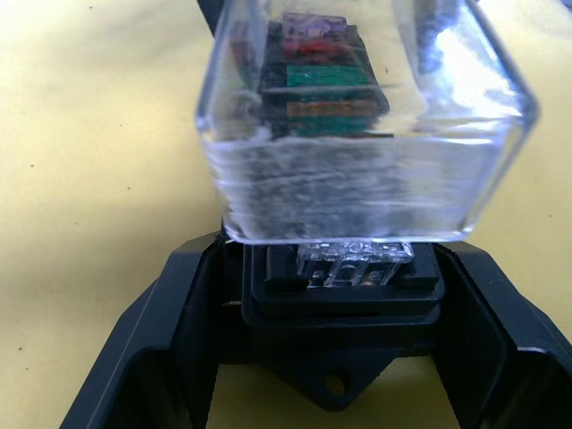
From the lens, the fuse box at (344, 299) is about 6.6 cm away.
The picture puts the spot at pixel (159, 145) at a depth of 12.3 cm.
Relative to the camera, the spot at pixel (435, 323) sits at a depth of 7.8 cm.
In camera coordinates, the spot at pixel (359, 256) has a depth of 6.3 cm.
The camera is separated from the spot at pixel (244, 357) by 7.6 cm.
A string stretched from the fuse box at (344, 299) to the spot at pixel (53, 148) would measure 11.4 cm.
